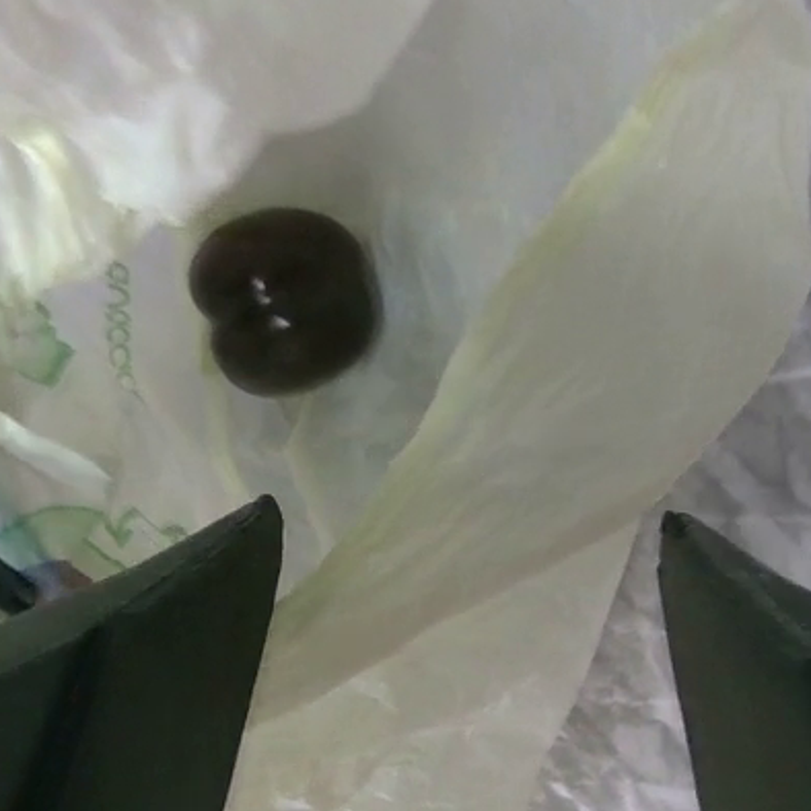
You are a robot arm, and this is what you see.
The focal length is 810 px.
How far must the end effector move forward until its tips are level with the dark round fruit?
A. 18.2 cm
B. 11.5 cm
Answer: B.
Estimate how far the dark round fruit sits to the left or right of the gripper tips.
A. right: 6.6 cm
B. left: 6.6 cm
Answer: B.
